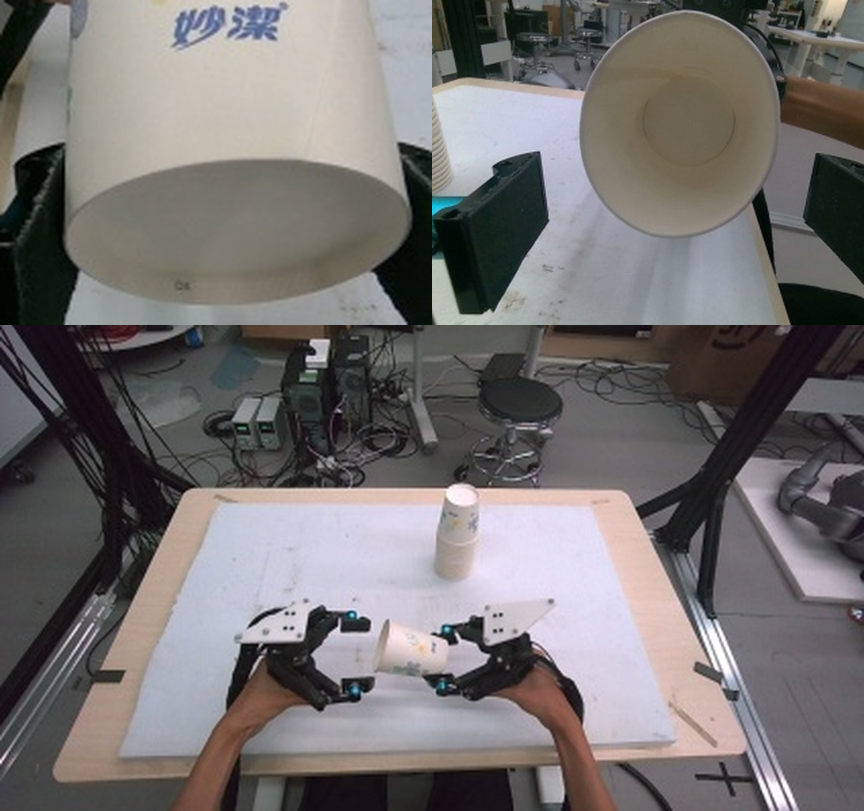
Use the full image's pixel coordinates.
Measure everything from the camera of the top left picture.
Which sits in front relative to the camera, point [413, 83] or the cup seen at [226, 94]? the cup seen at [226, 94]
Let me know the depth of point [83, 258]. 8.0 centimetres
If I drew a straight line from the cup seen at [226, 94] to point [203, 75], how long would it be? 0.4 centimetres
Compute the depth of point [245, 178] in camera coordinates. 6.5 centimetres
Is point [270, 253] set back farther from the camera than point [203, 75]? yes
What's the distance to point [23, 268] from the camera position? 6.7 centimetres
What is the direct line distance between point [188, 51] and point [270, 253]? 3.5 centimetres
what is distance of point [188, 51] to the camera 6.6 centimetres
